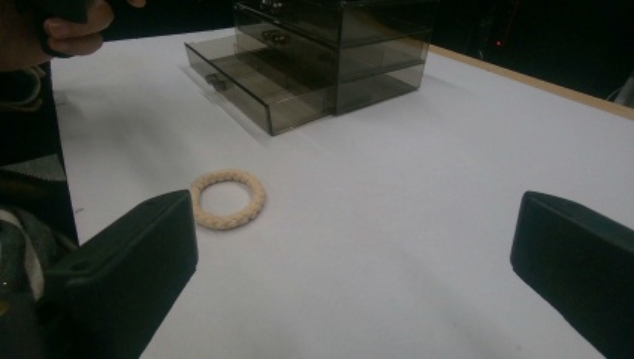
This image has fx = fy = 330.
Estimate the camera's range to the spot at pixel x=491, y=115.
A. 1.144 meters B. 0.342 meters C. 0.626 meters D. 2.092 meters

B. 0.342 meters

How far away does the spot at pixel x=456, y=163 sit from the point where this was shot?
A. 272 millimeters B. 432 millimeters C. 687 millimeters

A. 272 millimeters

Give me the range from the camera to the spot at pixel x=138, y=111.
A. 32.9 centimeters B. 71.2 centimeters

A. 32.9 centimeters

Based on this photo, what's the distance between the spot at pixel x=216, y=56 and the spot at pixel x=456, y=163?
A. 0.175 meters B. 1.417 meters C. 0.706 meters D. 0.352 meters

D. 0.352 meters

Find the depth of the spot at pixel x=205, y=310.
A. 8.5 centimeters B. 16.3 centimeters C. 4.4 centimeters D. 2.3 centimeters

B. 16.3 centimeters

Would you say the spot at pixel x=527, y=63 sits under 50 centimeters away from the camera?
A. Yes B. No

B. No

